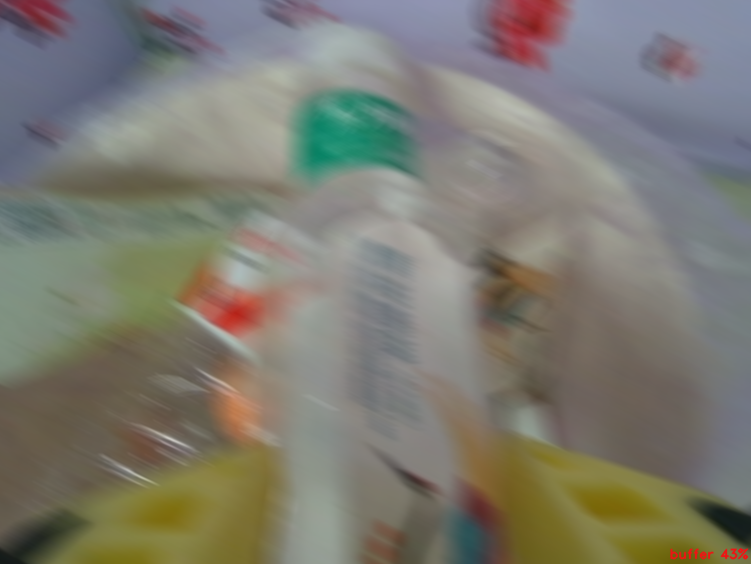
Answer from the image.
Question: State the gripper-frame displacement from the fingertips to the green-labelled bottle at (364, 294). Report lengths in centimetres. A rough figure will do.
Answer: Travel 1 cm to the left, 2 cm up and 3 cm forward.

